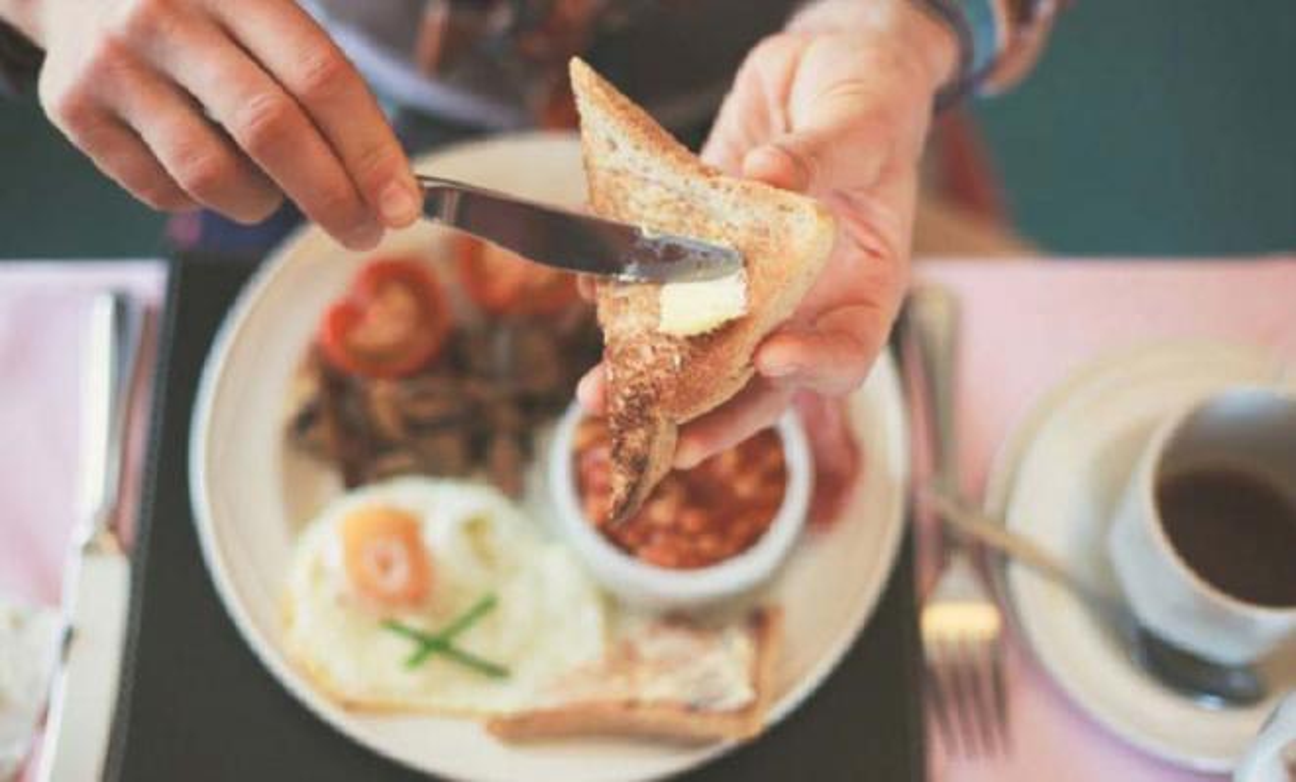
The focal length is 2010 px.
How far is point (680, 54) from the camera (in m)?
0.837
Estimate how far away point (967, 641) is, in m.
0.717
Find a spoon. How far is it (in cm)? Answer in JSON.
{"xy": [1122, 617], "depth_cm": 71.1}
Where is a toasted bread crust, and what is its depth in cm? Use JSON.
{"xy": [631, 307], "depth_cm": 64.4}
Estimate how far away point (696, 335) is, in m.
0.633
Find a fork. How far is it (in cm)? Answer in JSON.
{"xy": [961, 580], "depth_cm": 72.4}
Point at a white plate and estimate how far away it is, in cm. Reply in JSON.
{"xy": [1077, 519], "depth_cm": 73.2}
